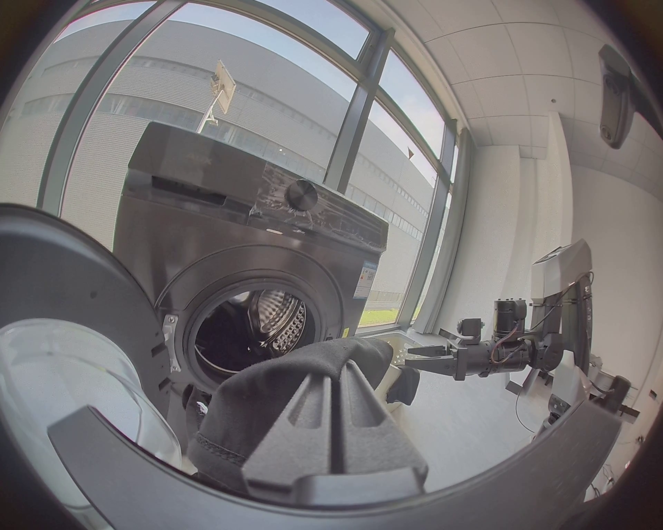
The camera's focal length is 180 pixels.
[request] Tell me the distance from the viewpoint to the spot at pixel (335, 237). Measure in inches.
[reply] 15.3 in
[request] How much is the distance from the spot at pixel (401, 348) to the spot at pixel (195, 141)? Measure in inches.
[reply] 41.7 in
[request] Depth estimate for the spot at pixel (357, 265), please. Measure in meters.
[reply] 0.457 m
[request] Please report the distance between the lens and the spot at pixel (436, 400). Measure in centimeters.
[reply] 84.6 cm
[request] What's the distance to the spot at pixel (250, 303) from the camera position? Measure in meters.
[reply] 0.609 m
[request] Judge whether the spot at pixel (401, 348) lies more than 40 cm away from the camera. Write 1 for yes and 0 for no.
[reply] 1
